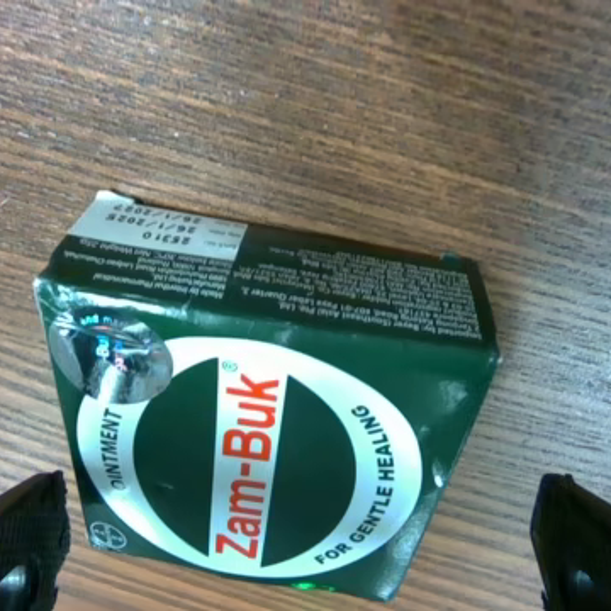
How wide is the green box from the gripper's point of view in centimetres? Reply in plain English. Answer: The real width of the green box is roughly 5.8 cm.
